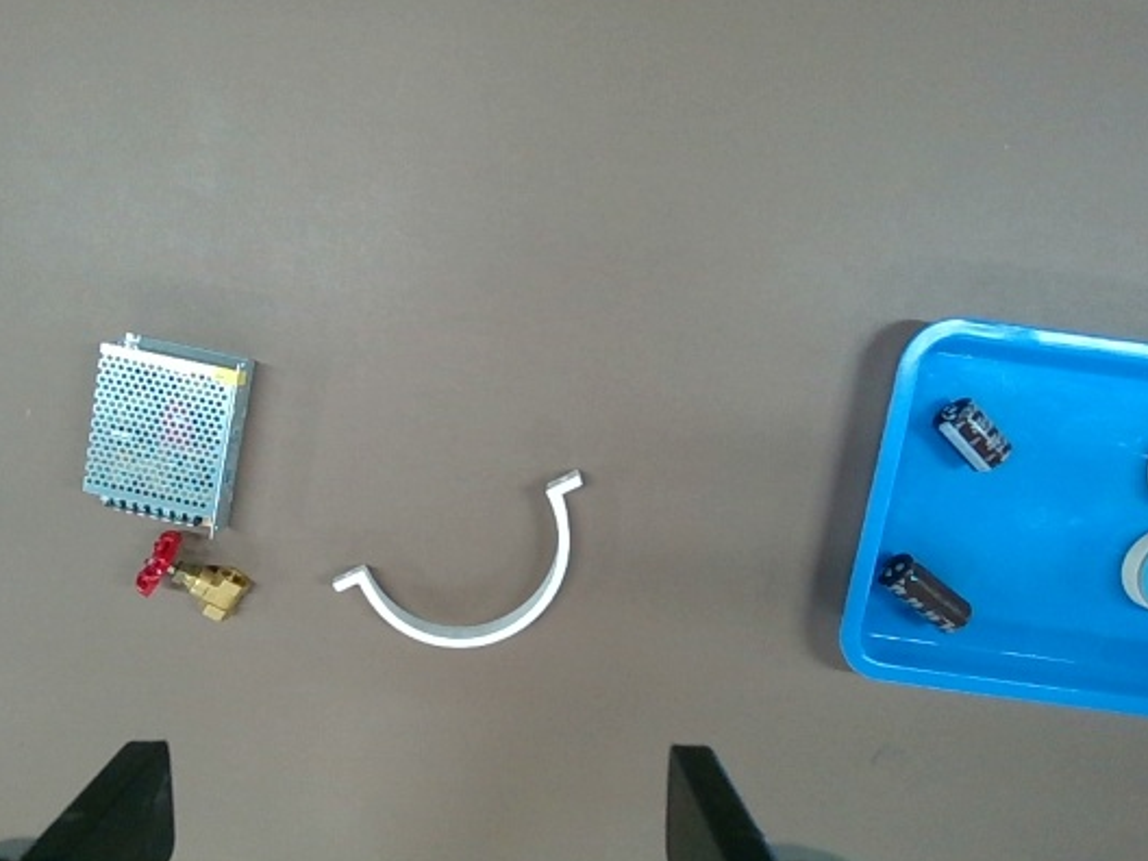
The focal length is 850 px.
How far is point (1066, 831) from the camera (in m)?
0.666
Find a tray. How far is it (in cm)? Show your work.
Position in the image: (1027, 538)
Edge pixels: (998, 693), (1045, 331)
Size in pixels = √((1045 - 998)² + (693 - 331)²) = 365 px
Real size ≈ 26.2 cm
Distance from the camera = focal length · real size / size in pixels = 850 · 26.2 / 365 = 61.0 cm
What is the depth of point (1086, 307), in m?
0.594
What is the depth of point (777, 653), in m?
0.647
